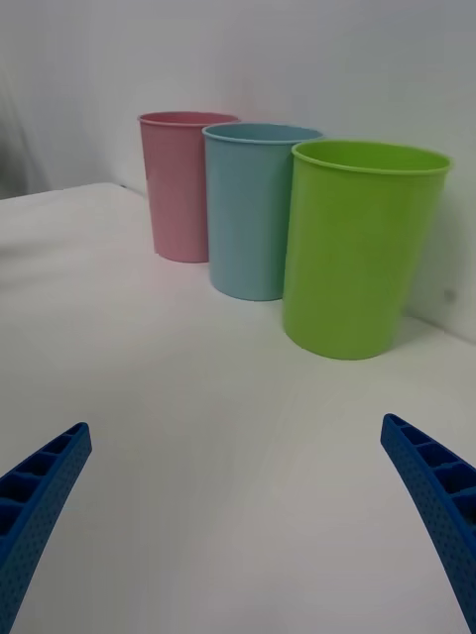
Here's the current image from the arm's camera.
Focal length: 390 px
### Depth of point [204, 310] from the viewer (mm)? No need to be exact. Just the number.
556

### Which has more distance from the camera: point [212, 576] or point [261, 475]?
point [261, 475]

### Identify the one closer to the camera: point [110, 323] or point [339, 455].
point [339, 455]

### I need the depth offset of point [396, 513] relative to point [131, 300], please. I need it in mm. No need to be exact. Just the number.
-265

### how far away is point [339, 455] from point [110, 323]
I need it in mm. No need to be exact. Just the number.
334

